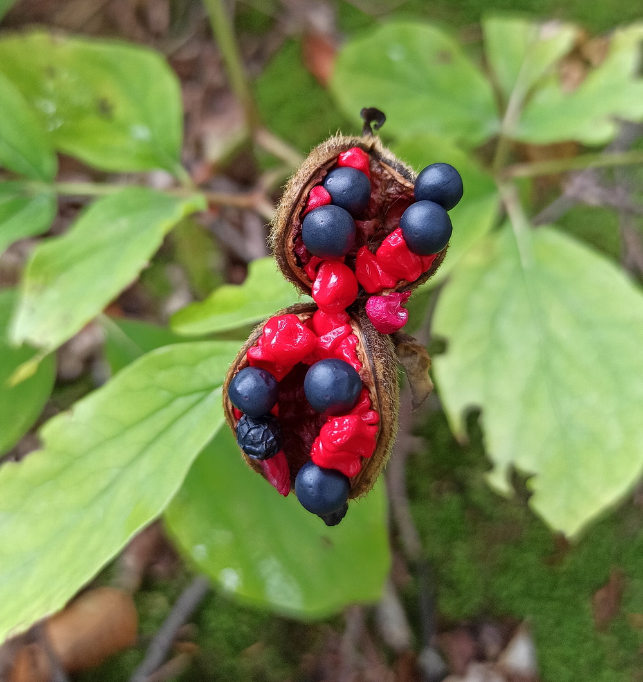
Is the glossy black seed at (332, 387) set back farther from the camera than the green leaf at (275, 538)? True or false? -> False.
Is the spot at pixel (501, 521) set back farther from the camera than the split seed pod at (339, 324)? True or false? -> True.
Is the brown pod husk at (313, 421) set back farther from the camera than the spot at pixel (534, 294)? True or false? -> False.
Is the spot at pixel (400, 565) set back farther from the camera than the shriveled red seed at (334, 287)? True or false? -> True.
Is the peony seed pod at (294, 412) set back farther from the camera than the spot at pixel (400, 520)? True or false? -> False.
